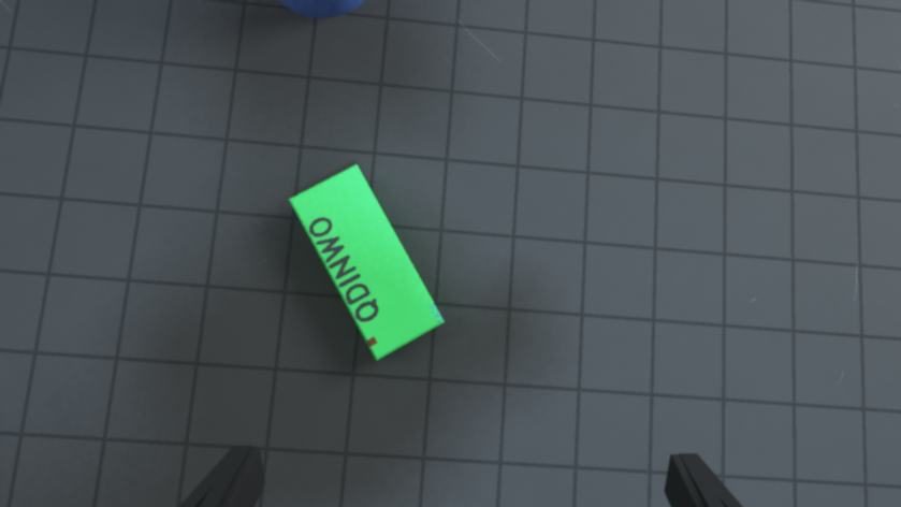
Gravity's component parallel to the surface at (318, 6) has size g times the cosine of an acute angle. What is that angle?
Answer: about 4 deg
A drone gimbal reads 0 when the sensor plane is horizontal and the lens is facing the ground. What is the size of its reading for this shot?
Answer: about 9 deg
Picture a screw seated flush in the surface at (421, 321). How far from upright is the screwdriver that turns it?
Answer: about 0 deg
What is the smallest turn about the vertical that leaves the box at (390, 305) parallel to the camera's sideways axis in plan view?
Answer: about 61 deg
